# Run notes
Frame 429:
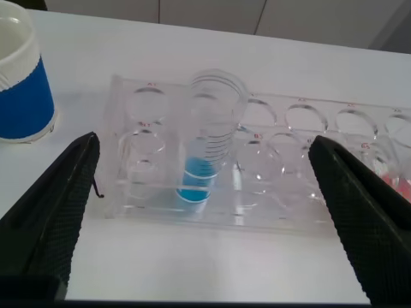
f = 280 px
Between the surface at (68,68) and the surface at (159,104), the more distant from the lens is the surface at (68,68).
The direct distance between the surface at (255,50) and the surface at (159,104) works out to 19.6 cm.
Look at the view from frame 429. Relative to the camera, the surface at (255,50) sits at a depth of 33.7 cm.
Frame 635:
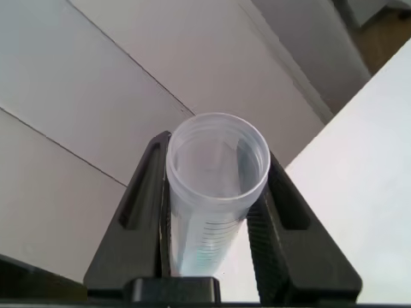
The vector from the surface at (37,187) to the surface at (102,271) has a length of 101.0 cm.
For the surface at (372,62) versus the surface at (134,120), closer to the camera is the surface at (134,120).
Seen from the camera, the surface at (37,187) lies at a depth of 90.3 cm.
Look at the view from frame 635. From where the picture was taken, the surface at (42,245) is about 94.2 cm away.
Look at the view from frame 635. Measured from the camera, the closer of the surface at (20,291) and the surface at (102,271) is the surface at (102,271).
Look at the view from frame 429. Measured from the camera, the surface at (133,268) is 19.2 cm away.
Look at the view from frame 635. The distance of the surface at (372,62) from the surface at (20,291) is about 346.2 cm.
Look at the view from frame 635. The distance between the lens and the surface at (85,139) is 96.5 cm.
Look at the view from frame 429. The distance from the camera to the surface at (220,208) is 22.5 cm.
